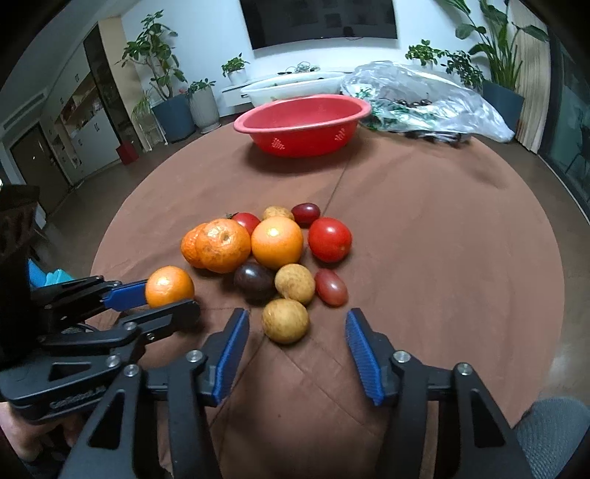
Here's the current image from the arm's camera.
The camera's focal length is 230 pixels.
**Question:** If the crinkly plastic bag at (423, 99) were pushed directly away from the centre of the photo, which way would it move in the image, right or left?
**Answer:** right

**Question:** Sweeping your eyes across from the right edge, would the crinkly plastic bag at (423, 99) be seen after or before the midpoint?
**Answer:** before

